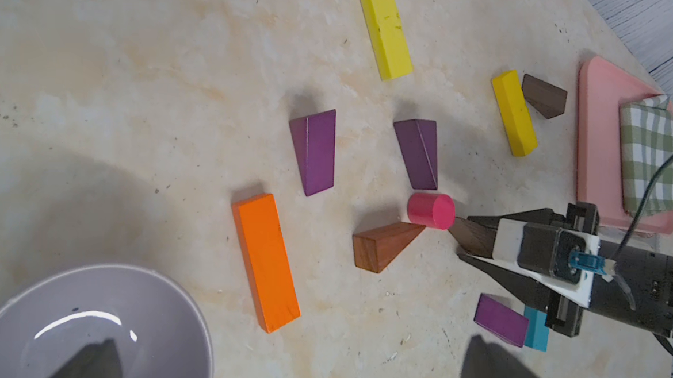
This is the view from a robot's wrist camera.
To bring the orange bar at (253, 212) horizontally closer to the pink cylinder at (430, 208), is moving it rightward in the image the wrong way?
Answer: No
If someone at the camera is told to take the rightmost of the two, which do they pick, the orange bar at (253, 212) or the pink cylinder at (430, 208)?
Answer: The pink cylinder
